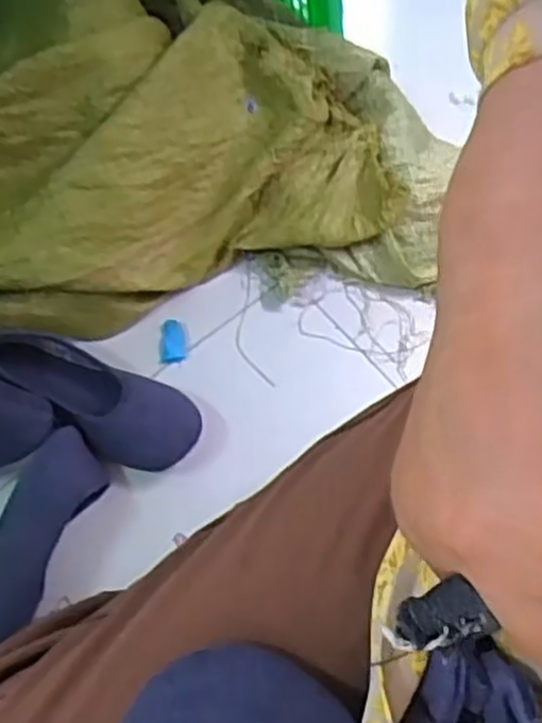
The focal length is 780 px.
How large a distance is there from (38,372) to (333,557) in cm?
64.9

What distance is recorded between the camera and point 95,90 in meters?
0.913

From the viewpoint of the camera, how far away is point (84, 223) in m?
0.893

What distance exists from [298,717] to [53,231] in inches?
27.51

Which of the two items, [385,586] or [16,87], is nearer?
[385,586]

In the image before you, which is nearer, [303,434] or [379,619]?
[379,619]

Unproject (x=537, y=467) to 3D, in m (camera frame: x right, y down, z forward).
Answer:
(0.060, 0.024, 0.167)

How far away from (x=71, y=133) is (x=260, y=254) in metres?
0.233

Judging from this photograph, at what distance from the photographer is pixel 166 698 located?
0.292m

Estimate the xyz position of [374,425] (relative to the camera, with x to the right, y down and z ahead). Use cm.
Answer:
(5.2, 3.3, 37.7)

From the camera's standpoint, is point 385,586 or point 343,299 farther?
point 343,299

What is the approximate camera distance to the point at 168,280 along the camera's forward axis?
955mm

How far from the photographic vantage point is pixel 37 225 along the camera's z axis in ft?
2.912

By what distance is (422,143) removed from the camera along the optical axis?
3.226 ft

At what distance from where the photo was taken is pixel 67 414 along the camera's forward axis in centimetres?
85.1

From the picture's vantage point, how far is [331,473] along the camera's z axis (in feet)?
1.180

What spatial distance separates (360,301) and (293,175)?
0.532ft

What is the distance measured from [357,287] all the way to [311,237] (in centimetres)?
7.8

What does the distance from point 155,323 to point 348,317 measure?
8.85 inches

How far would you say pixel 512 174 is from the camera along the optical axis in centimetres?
20.5

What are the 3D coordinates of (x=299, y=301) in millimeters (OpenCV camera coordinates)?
(39, -66, 954)
